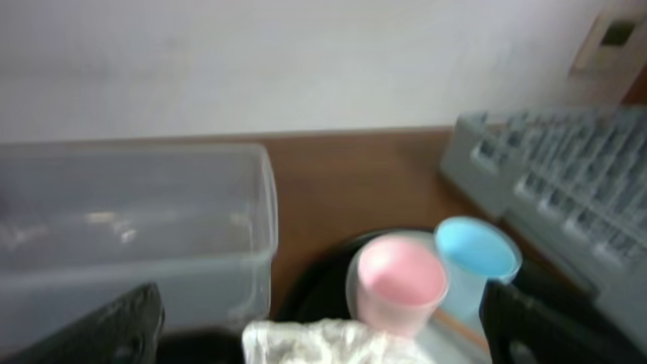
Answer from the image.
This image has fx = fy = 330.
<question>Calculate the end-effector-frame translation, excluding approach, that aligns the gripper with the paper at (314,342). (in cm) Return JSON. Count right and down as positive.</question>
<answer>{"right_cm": -0.7, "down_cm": 17.0}</answer>
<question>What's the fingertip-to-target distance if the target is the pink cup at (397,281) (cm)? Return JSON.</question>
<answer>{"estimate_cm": 22.2}</answer>
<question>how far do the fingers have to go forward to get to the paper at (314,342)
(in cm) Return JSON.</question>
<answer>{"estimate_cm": 11.8}</answer>
